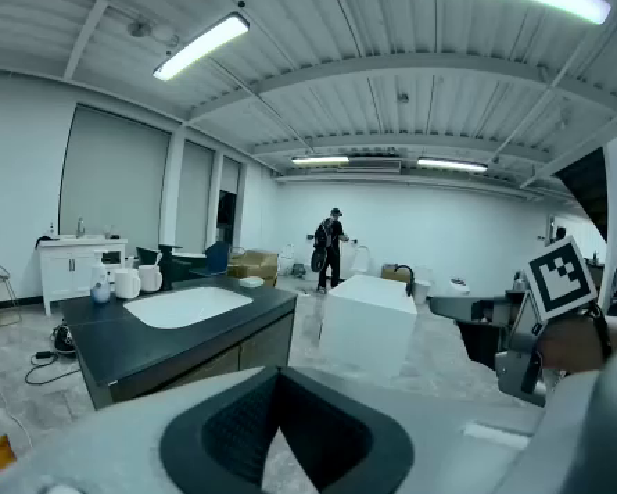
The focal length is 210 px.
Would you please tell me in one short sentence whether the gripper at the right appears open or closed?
I can't tell for certain whether the gripper is open or closed, as it's only partly in view.
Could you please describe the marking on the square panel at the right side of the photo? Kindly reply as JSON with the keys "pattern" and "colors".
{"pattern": "blocky square fiducial-style marker", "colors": ["black", "white"]}
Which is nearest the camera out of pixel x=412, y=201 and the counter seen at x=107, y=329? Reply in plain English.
The counter seen at x=107, y=329, I think.
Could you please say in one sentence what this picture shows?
A wide-angle view of a bright room with white walls and a ribbed ceiling, showing a dark-topped sink counter with white mugs in the foreground, a white block-like unit in the middle, a person in dark clothes standing near the back wall, and robotic equipment at the right.
